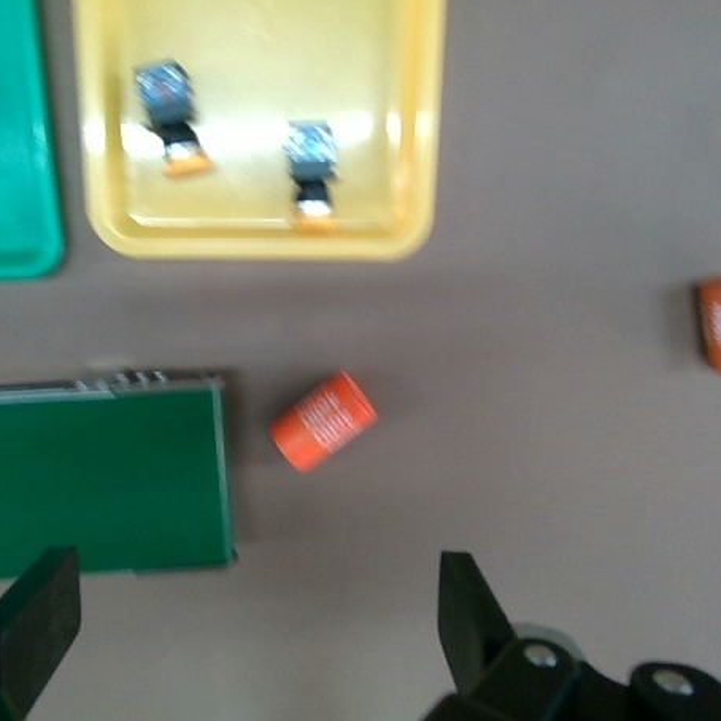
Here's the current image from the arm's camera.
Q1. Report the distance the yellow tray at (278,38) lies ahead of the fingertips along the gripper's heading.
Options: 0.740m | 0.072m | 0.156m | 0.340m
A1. 0.340m

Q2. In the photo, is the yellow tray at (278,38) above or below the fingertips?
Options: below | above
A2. above

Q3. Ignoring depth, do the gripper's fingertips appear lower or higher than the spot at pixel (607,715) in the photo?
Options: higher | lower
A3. higher

